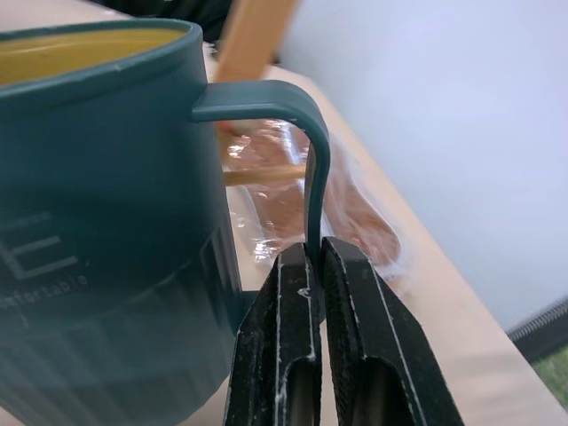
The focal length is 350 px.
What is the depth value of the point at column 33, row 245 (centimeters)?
6.2 cm
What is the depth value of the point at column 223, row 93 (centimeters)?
7.7 cm
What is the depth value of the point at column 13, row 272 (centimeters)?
6.4 cm
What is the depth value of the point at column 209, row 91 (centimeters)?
7.7 cm
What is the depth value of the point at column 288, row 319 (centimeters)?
6.3 cm
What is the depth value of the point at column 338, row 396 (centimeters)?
7.0 cm
